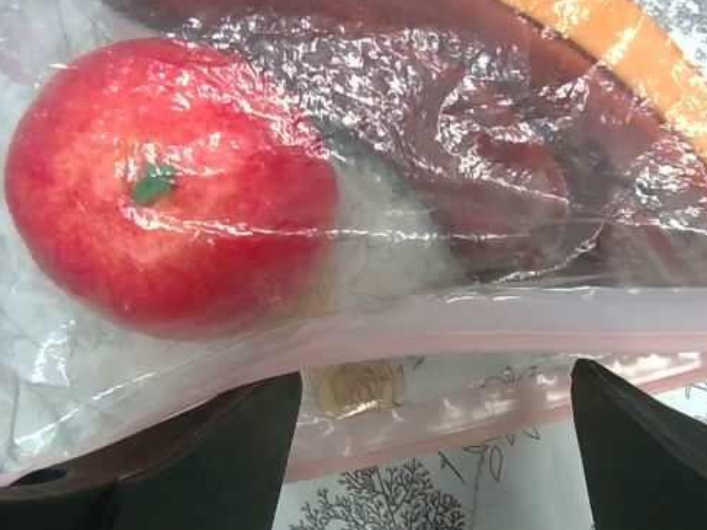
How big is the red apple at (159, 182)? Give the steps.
Physical size ≈ 7.5 cm
Opposite edges: (18, 127), (325, 248)
Size in pixels = √((325 − 18)² + (248 − 127)²) = 330 px
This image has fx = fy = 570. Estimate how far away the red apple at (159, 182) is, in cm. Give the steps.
Distance from the camera = focal length × physical size / size in pixels = 570 × 7.5 / 330 = 13.0 cm
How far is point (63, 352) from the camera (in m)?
0.193
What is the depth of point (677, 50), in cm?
14.9
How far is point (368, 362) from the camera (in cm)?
18.2
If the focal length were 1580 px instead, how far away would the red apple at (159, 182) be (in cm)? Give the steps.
Distance from the camera = focal length × physical size / size in pixels = 1580 × 7.5 / 330 = 35.9 cm
